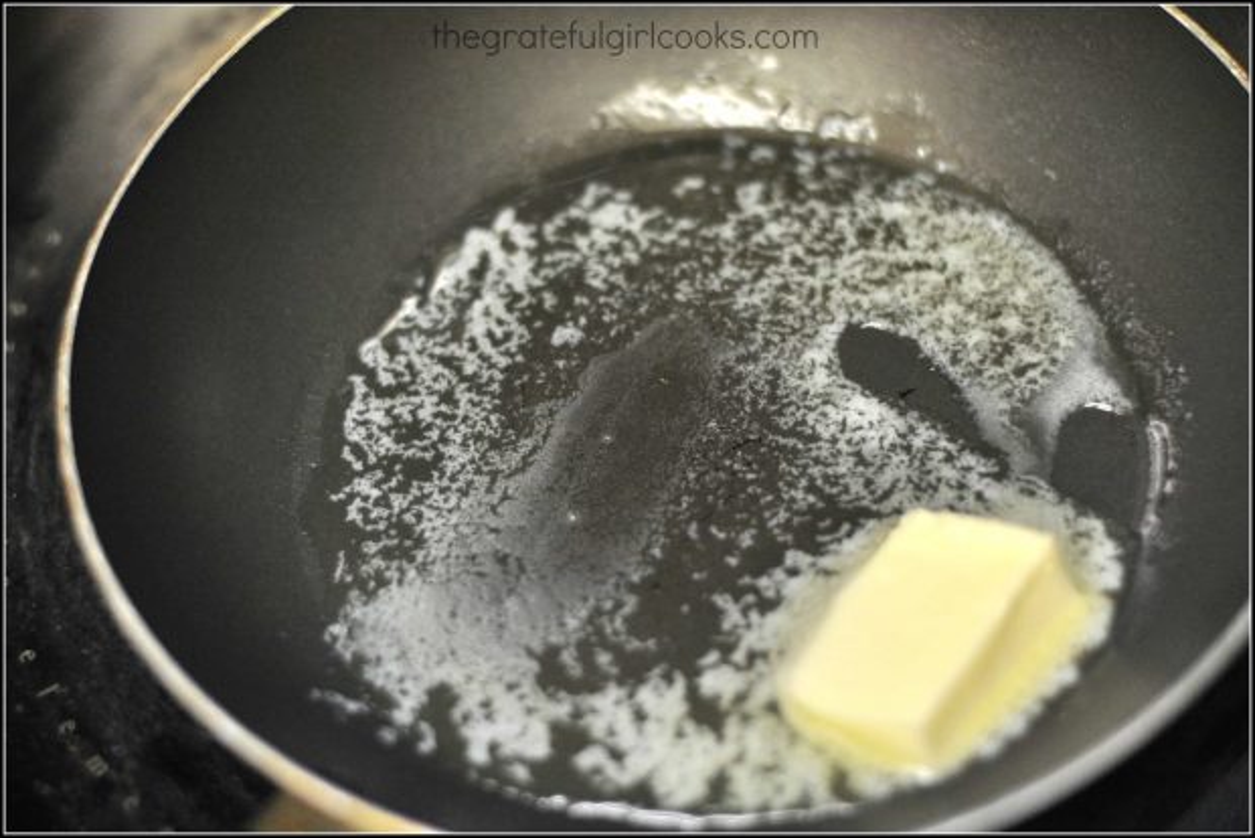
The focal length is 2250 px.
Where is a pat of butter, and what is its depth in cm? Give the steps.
Pixel: (934, 644)
Edge pixels: (804, 733), (1059, 555)
Apparent size = sqrt((1059 - 804)**2 + (733 - 555)**2) = 311 px
Actual size ~ 4.6 cm
Depth = focal length * actual size / apparent size = 2250 * 4.6 / 311 = 33.3 cm
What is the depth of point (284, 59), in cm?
42.8
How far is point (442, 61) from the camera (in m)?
0.444
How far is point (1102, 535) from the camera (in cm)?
36.1
